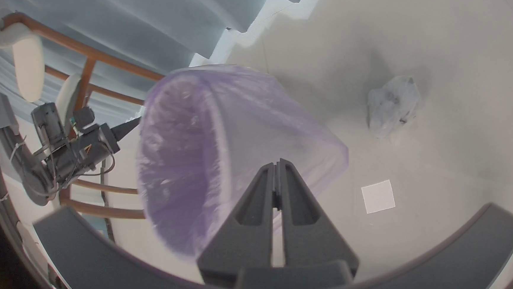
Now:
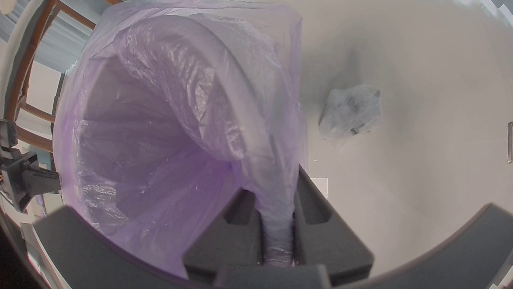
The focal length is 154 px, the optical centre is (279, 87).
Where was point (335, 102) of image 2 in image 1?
[376, 102]
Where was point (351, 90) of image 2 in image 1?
[387, 86]
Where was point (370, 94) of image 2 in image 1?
[405, 83]
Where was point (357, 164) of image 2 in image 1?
[415, 151]
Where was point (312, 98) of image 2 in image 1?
[354, 105]
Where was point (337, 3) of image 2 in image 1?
[343, 12]
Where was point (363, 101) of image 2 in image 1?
[401, 92]
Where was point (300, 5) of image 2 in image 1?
[311, 26]
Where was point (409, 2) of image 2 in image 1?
out of view
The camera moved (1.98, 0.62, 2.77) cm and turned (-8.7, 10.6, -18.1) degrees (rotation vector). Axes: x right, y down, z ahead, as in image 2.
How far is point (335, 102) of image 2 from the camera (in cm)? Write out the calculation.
Same point in image 1: (376, 102)
Lens distortion: too large to triangulate
Depth ≈ 24.8 cm
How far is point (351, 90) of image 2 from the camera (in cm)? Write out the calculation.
Same point in image 1: (387, 86)
Lens distortion: too large to triangulate
Depth ≈ 24.0 cm
